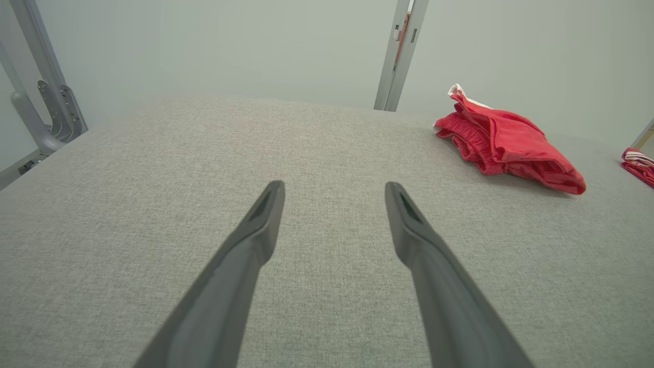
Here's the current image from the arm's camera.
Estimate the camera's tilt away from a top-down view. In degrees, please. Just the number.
47
